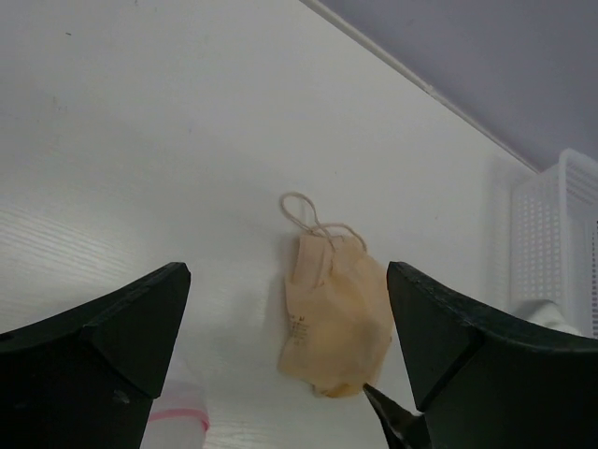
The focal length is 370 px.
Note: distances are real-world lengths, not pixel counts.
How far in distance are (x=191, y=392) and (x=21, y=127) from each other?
277 millimetres

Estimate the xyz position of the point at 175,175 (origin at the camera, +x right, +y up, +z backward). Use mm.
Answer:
(-127, 55, -366)

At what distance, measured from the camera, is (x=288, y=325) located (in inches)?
15.72

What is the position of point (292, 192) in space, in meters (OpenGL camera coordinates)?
(-0.010, 0.044, -0.429)

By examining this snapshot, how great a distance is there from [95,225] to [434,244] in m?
0.429

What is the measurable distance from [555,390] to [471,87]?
2.055 feet

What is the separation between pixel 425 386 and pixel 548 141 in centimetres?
69.8

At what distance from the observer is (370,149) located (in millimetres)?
500

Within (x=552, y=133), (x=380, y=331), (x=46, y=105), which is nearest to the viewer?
(x=46, y=105)

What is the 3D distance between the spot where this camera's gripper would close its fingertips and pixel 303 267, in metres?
0.250

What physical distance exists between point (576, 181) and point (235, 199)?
23.64 inches

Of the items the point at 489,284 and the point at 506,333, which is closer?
the point at 506,333

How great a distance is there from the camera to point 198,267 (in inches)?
14.28

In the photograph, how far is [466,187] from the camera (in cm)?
58.8

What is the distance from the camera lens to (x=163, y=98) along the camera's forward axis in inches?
14.68

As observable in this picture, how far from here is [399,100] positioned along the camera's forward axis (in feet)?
1.784

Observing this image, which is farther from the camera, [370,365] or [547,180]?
[547,180]

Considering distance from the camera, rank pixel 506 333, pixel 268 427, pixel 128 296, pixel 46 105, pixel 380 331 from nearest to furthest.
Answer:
pixel 506 333 < pixel 128 296 < pixel 46 105 < pixel 268 427 < pixel 380 331

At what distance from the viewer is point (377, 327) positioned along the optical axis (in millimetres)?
401

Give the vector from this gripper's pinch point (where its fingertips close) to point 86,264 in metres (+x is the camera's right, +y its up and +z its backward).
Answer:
(-0.182, -0.014, -0.167)

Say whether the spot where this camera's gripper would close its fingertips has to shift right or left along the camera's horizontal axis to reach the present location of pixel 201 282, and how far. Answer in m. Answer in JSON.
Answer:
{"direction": "left", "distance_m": 0.093}

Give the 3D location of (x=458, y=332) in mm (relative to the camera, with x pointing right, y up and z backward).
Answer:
(37, -24, -86)

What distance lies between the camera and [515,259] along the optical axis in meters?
0.604

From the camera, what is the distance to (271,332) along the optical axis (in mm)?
389

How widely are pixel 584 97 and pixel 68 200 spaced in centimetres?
67.8

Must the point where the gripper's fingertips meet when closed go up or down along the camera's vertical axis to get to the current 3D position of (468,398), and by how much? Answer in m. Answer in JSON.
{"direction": "down", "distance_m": 0.021}
